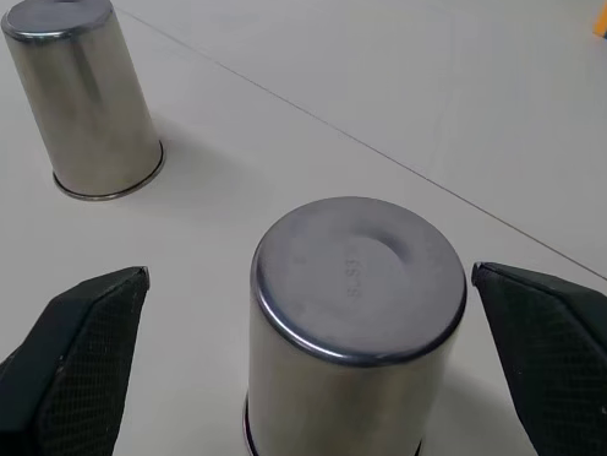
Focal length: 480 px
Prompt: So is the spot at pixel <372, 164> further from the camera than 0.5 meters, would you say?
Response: nope

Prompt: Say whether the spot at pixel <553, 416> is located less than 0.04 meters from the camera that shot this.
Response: nope

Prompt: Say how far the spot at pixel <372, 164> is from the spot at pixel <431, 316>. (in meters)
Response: Roughly 0.171 meters.

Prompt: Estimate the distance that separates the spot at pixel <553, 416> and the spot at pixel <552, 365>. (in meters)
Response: Looks like 0.008 meters.

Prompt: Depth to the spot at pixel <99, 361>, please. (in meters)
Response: 0.072 meters.

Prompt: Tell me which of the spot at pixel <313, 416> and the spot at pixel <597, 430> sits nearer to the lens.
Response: The spot at pixel <597, 430>, by the look of it.

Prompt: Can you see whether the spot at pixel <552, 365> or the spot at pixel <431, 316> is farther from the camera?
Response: It's the spot at pixel <431, 316>.

